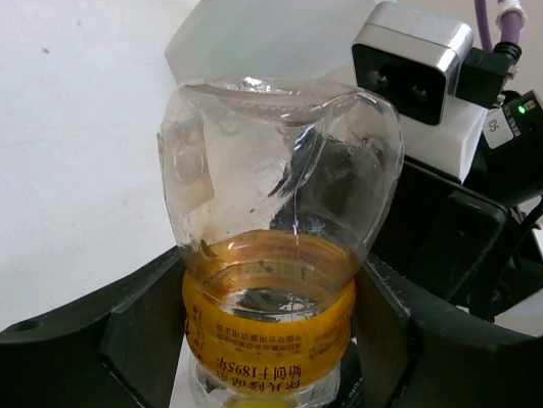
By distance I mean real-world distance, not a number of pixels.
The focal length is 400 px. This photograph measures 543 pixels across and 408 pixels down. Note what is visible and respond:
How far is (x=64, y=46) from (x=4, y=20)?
0.059 meters

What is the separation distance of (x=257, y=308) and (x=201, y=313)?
16 millimetres

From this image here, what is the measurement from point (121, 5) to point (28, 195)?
1.086 ft

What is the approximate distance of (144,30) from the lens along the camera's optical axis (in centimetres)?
57.6

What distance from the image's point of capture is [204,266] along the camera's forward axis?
0.116 meters

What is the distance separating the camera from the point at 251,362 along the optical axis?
0.112 meters

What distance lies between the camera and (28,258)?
33.8 cm

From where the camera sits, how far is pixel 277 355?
0.111 meters

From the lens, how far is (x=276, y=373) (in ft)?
0.369

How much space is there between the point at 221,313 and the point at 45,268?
294mm

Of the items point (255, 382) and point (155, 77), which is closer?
point (255, 382)

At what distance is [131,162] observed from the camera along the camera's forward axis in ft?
1.522

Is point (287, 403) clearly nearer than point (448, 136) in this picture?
Yes

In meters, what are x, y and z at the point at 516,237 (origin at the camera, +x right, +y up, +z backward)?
(0.154, -0.021, -0.245)

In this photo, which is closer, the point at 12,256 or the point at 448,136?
the point at 448,136

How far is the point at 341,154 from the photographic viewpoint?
113 mm

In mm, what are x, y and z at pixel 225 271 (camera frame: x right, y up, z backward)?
(-13, -19, -114)

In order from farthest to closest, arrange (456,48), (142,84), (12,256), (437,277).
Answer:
(142,84) → (12,256) → (437,277) → (456,48)

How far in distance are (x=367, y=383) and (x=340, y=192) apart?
0.057m

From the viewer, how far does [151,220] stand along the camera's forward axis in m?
0.453

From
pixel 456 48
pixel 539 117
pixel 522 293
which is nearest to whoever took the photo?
pixel 456 48

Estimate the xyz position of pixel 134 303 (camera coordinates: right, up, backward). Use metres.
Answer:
(-0.032, -0.023, -0.094)
